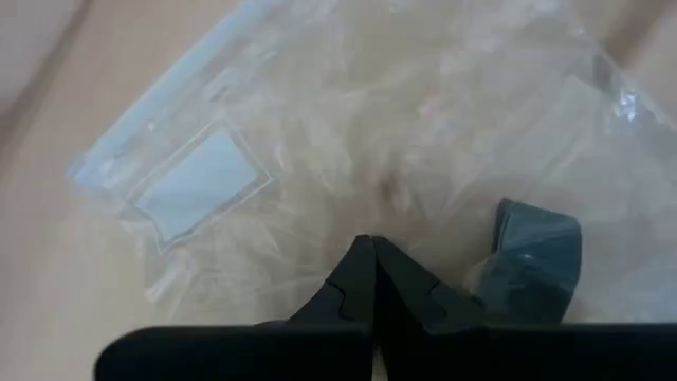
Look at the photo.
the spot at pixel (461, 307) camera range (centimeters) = 6.3
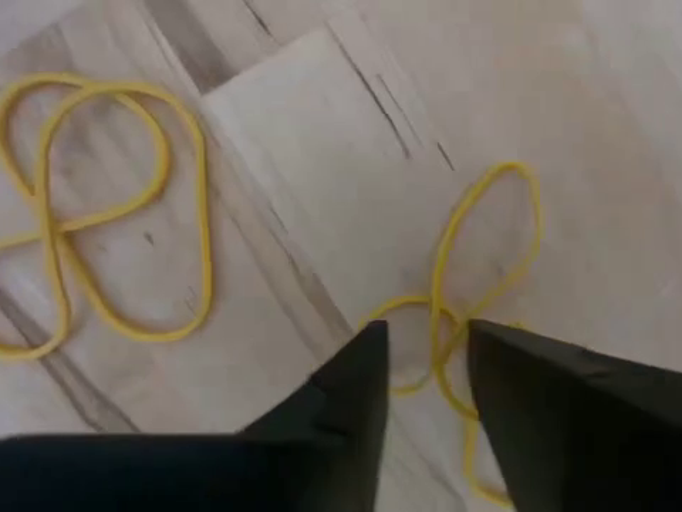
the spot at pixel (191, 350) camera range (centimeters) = 11.9
